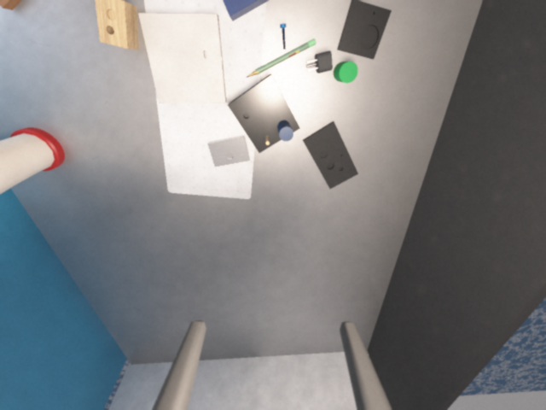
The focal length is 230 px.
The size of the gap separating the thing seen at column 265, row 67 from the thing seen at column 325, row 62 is 0.5 in.
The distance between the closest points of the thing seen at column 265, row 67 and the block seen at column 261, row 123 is 0.3 in.
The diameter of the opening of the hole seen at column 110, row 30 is 0.5 in.
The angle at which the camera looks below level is 59 deg.
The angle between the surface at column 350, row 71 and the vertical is 90 deg.
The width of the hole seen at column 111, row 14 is 0.6 in.
